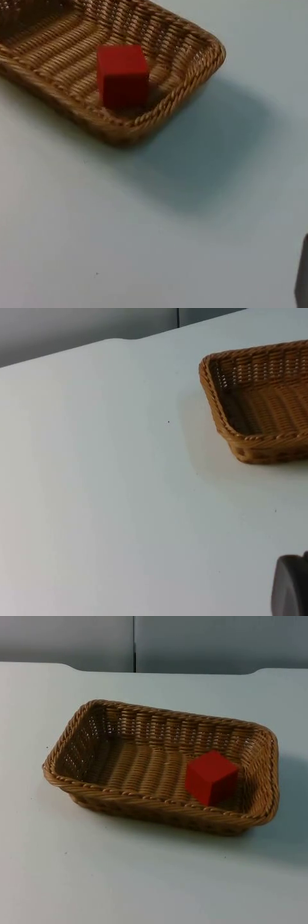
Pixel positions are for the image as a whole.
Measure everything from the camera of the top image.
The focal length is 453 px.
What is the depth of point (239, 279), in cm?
41.8
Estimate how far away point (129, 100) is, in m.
0.52
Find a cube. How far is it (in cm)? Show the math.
Position in the image: (122, 73)
Edge pixels: (121, 44), (124, 109)
Apparent span = sqrt((124 - 121)^2 + (109 - 44)^2) = 65 px
Real span ≈ 7.4 cm
Distance = focal length * real span / apparent span = 453 * 7.4 / 65 = 51.6 cm
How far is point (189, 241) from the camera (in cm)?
43.8
